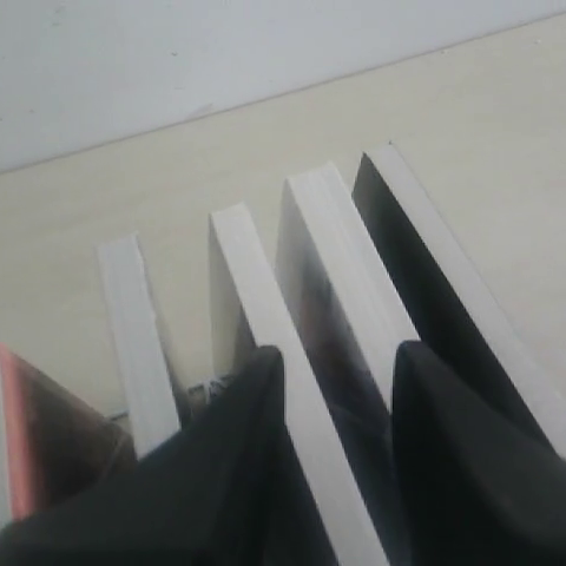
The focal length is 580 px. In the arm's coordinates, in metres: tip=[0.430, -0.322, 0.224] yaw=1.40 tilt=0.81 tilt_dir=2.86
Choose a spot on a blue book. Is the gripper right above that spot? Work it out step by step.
Blue book: pixel (260, 289)
Where the gripper would land: (330, 437)
Error right in the picture ~ -0.020 m
Error up in the picture ~ 0.042 m
Picture right, in the arm's axes = (cos(yaw), sin(yaw)) = (cos(1.40), sin(1.40)) = (0.170, 0.985)
Picture up, in the arm's axes = (-sin(yaw), cos(yaw)) = (-0.985, 0.170)
Move = error right * picture right + error up * picture up = -0.020 * (0.170, 0.985) + 0.042 * (-0.985, 0.170) = (-0.045, -0.013) m
Target = tip + move = (0.430, -0.322) + (-0.045, -0.013) = (0.385, -0.335) m
Length of the move = sqrt((-0.045)**2 + (-0.013)**2) = 0.047 m
Lined up (within 0.02 m)? 0.047 >= 0.02, so no
